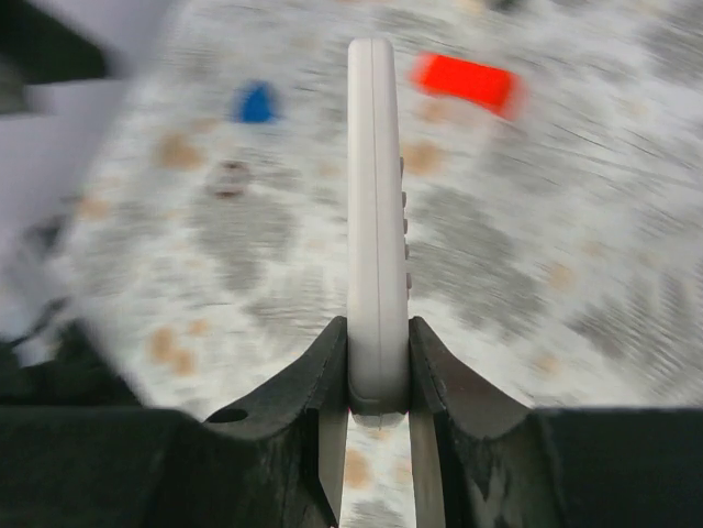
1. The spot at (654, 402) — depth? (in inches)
Somewhere near 10.5 in.
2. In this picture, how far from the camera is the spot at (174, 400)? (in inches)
I'd estimate 19.2 in.
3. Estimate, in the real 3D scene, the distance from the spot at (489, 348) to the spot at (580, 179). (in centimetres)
approx 13.1 cm
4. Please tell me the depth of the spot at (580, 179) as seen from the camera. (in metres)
0.312 m, roughly.
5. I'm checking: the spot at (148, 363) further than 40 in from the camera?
No.
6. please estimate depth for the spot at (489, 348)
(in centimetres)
Looks like 32.6 cm.
